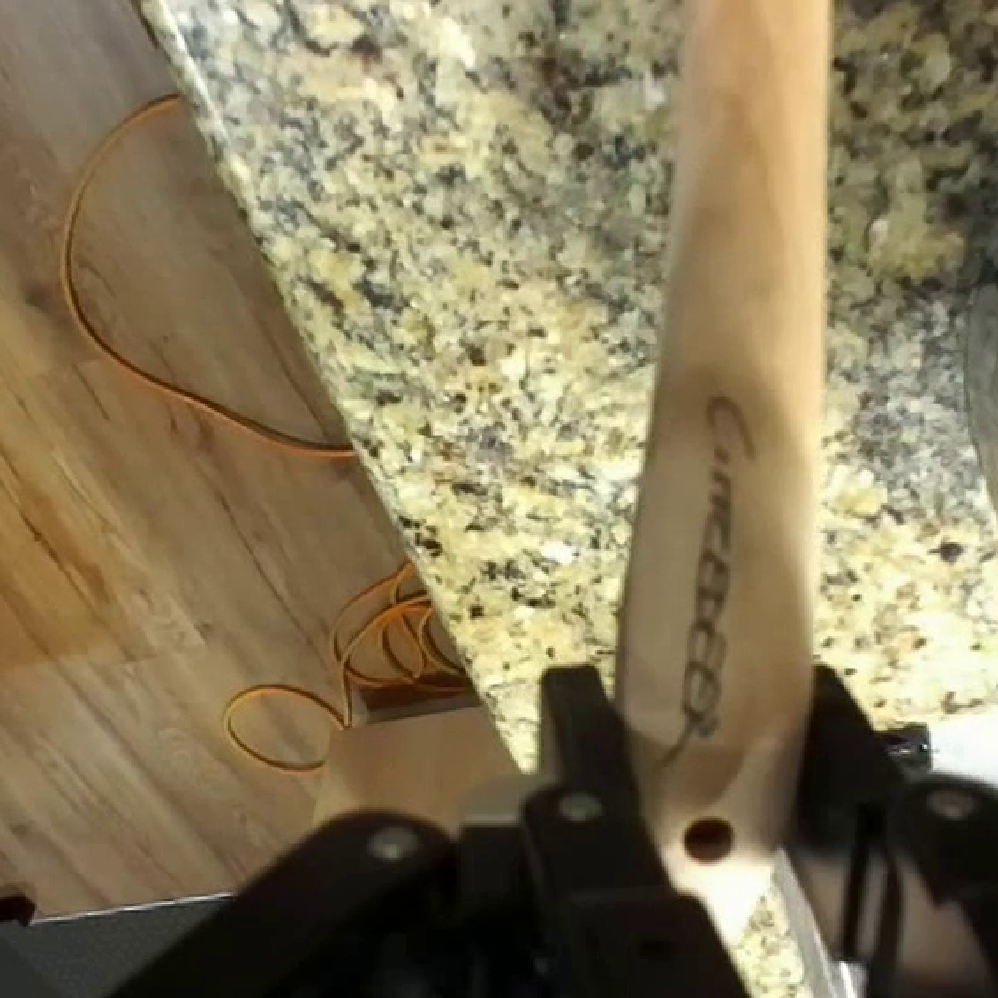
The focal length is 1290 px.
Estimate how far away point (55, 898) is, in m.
2.359
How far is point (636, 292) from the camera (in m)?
0.399
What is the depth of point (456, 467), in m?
0.453
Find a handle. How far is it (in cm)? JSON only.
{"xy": [714, 629], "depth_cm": 14.4}
